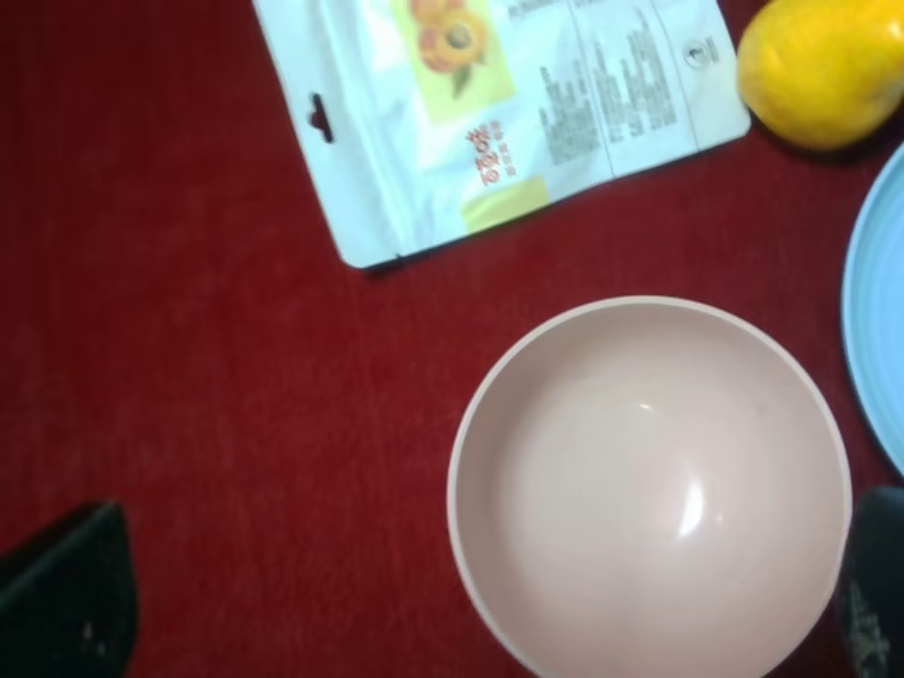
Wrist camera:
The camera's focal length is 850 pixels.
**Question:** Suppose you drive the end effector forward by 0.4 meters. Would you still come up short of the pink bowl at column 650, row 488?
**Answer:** No.

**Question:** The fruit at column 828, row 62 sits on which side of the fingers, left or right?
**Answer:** Right.

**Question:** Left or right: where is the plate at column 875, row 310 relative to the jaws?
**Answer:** Right.

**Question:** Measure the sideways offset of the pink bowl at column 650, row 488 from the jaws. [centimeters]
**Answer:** Right by 8.1 centimeters.

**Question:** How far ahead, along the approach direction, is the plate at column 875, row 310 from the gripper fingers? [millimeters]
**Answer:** Roughly 262 millimeters.

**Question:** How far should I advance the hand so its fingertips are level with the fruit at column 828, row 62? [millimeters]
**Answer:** Roughly 262 millimeters.

